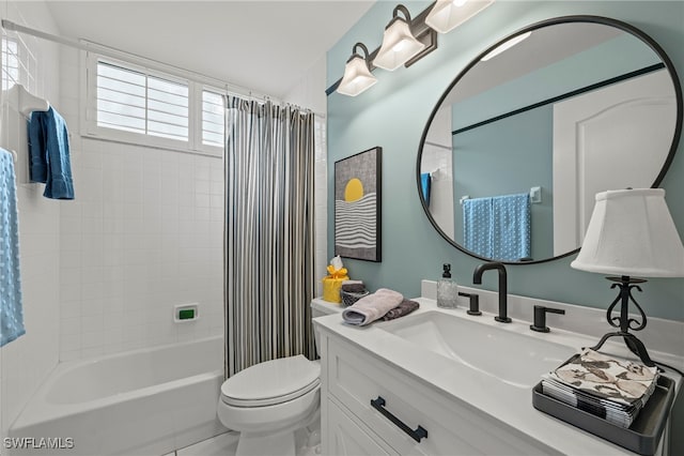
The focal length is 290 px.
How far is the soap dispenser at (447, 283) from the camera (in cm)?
114.9
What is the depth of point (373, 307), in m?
1.022
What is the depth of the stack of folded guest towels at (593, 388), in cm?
49.6
